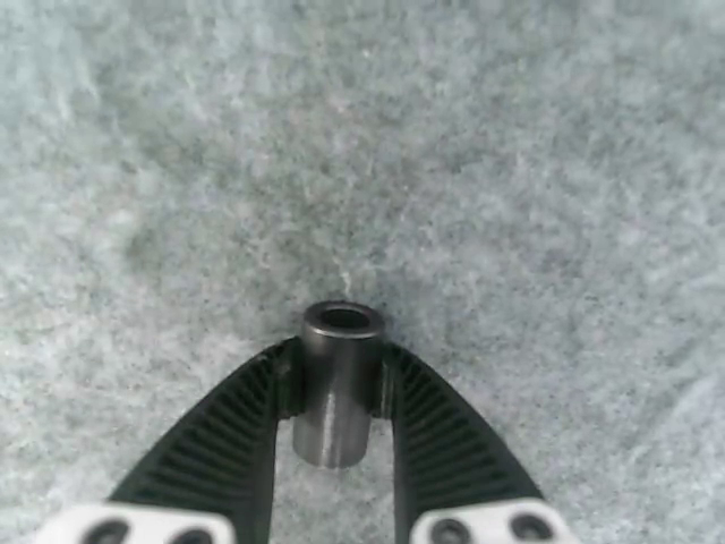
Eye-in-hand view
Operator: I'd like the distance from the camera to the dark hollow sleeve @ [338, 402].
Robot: Somewhere near 11.2 cm.
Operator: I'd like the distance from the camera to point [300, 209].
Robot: Somewhere near 11.6 cm.
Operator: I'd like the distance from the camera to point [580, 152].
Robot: Somewhere near 11.1 cm.
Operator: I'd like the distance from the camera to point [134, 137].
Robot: Somewhere near 11.2 cm.
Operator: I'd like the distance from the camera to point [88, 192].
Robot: Somewhere near 11.6 cm.
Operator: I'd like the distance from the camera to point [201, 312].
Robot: Somewhere near 12.4 cm.
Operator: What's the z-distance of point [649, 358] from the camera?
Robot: Looks like 12.5 cm.
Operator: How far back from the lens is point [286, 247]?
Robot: About 11.9 cm from the camera.
